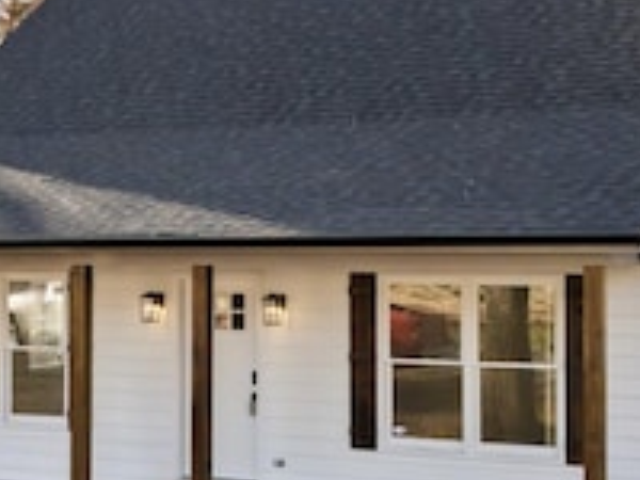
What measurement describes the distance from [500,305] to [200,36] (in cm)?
516

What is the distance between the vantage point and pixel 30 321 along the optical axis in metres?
11.4

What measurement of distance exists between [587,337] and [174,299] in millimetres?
3839

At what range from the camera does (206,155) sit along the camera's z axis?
36.6 feet

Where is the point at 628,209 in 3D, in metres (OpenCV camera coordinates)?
(1.93, -0.19, 8.37)

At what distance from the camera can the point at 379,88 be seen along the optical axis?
38.3 ft

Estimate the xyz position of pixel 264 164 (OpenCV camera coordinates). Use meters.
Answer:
(-0.46, -0.61, 10.63)

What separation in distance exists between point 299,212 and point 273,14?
14.3 ft

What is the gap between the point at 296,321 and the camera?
34.2 ft

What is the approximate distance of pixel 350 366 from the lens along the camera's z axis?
1012 cm

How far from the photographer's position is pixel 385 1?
42.0 ft

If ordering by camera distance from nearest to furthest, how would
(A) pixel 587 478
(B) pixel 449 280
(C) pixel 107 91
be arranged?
(A) pixel 587 478, (B) pixel 449 280, (C) pixel 107 91

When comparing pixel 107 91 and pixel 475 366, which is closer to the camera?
pixel 475 366

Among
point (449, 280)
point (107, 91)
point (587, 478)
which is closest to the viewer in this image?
point (587, 478)

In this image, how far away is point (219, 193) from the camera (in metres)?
10.1

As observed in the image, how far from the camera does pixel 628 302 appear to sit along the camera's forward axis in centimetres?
930

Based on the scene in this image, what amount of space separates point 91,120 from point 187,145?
1.61 m

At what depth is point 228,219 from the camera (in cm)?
955

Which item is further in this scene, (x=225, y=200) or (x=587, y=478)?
(x=225, y=200)

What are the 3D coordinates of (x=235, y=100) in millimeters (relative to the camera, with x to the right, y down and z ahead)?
(-794, -1292, 12198)

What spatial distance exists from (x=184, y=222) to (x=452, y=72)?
3172 millimetres

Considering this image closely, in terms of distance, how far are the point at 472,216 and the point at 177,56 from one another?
17.4ft

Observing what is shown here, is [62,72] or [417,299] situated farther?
[62,72]
